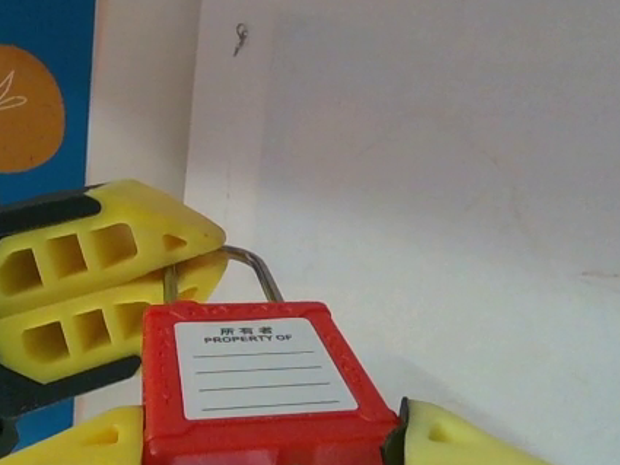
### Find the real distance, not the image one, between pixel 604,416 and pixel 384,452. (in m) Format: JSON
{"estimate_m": 0.147}

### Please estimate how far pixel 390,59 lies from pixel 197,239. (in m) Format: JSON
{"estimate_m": 0.208}

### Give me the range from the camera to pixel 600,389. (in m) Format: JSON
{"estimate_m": 0.195}

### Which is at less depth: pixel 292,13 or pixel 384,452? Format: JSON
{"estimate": "pixel 384,452"}

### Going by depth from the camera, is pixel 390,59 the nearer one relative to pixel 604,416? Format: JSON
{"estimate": false}

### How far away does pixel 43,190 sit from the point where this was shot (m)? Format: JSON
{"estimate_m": 0.736}

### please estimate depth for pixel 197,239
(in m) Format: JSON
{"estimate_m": 0.153}

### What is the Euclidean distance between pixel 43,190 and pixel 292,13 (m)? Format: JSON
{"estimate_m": 0.459}

